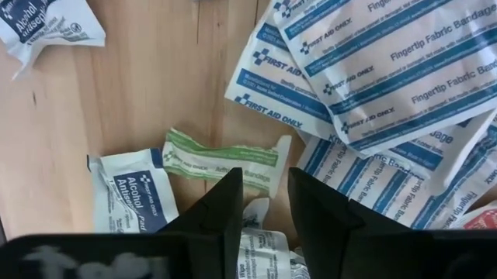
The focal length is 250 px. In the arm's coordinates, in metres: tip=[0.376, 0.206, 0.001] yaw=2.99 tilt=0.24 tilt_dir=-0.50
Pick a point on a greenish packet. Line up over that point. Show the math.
Greenish packet: pixel (221, 158)
Spot straight below the gripper: (273, 176)
Error right in the picture: about -0.023 m
Error up in the picture: about 0.008 m
Picture right, in the arm's axes = (cos(yaw), sin(yaw)) = (cos(2.99), sin(2.99)) = (-0.989, 0.151)
Picture up, in the arm's axes = (-sin(yaw), cos(yaw)) = (-0.151, -0.989)
Move = error right * picture right + error up * picture up = -0.023 * (-0.989, 0.151) + 0.008 * (-0.151, -0.989) = (0.022, -0.011) m
Target = tip + move = (0.376, 0.206) + (0.022, -0.011) = (0.398, 0.195) m
Length of the move = sqrt(0.022^2 + (-0.011)^2) = 0.025 m
Already lined up (within 0.02 m)? 0.025 >= 0.02, so no
